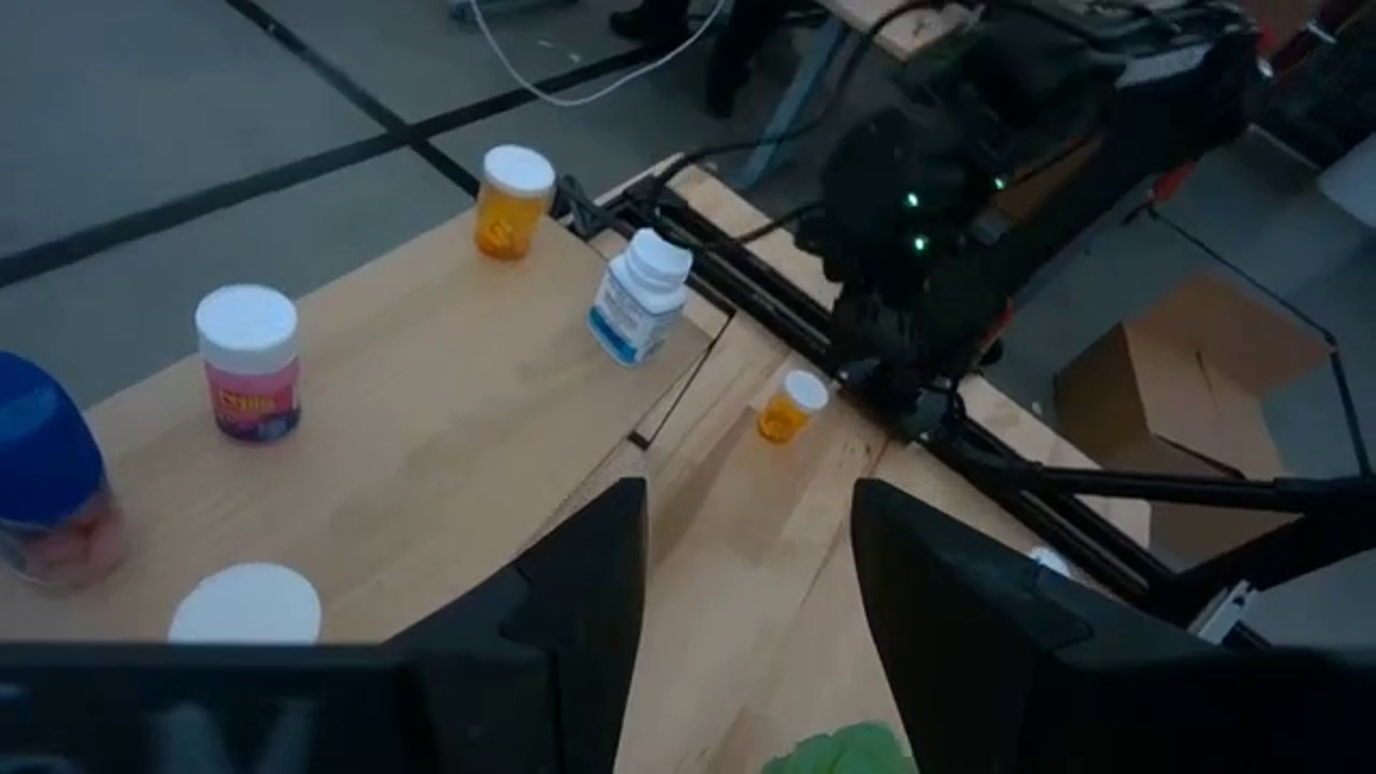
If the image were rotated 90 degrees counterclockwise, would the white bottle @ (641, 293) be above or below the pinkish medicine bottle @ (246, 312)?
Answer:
above
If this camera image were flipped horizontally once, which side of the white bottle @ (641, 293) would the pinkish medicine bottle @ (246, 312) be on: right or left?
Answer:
right
